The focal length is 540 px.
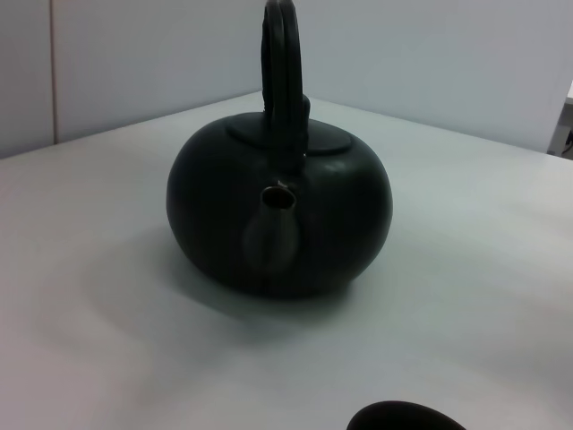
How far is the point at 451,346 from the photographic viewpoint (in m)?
0.296

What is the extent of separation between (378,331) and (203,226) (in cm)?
11.1

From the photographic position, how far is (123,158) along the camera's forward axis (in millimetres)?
483

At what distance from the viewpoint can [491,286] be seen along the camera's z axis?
14.24 inches

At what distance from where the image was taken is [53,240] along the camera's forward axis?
0.341 metres

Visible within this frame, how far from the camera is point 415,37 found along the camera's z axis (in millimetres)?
725

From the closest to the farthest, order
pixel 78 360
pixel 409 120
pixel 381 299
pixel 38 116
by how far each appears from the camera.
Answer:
pixel 78 360, pixel 381 299, pixel 38 116, pixel 409 120

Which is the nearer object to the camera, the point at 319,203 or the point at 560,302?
the point at 319,203

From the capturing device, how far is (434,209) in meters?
0.472

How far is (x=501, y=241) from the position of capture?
0.429 m

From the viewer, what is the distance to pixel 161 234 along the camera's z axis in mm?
367

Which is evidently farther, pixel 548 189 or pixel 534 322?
pixel 548 189

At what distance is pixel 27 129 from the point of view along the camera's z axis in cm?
46.7

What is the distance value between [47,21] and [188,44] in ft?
0.646

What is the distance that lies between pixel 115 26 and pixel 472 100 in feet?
1.502

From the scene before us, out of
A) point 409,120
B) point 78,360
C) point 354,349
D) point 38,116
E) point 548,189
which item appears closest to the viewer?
point 78,360

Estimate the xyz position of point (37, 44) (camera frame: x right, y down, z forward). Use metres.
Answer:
(-0.198, -0.141, 0.449)

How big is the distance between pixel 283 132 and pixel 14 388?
0.165m

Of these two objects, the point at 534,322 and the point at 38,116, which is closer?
the point at 534,322

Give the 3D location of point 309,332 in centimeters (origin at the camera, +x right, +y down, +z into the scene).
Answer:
(1.5, 6.1, 28.9)

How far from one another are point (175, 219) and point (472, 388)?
17.7cm

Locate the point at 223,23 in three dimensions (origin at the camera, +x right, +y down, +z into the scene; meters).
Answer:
(-0.070, -0.238, 0.674)

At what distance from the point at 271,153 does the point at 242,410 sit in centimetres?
12.3
